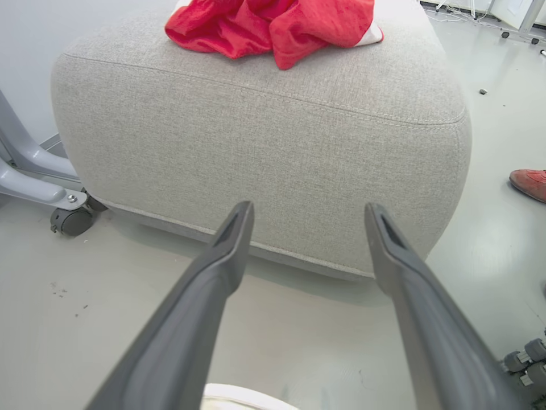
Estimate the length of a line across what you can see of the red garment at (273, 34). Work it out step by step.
True size ≈ 21.7 cm
Opposite edges: (167, 34), (364, 34)
Size in pixels = 364 - 167 = 197 px
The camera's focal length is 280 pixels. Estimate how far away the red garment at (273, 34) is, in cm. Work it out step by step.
Distance = focal length · true size / size in pixels = 280 · 21.7 / 197 = 30.8 cm
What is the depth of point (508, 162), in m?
0.863
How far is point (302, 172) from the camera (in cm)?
29.5
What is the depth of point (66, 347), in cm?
37.0
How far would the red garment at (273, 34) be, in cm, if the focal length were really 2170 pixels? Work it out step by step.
Distance = focal length · true size / size in pixels = 2170 · 21.7 / 197 = 239.0 cm
